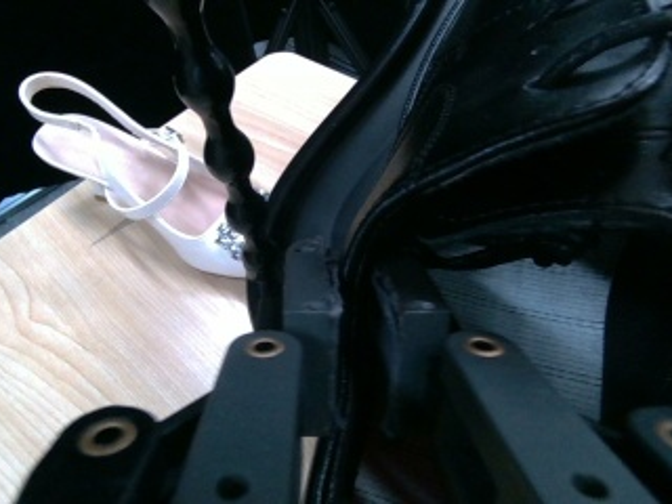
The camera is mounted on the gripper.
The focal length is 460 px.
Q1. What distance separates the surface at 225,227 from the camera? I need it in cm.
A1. about 29.5 centimetres

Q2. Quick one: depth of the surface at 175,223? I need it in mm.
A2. about 308 millimetres

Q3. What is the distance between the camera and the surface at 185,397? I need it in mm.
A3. about 278 millimetres

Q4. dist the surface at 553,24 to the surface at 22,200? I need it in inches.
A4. about 47.5 inches

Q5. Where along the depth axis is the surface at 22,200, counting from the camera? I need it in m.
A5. about 1.014 metres

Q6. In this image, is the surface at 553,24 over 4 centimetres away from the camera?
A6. yes

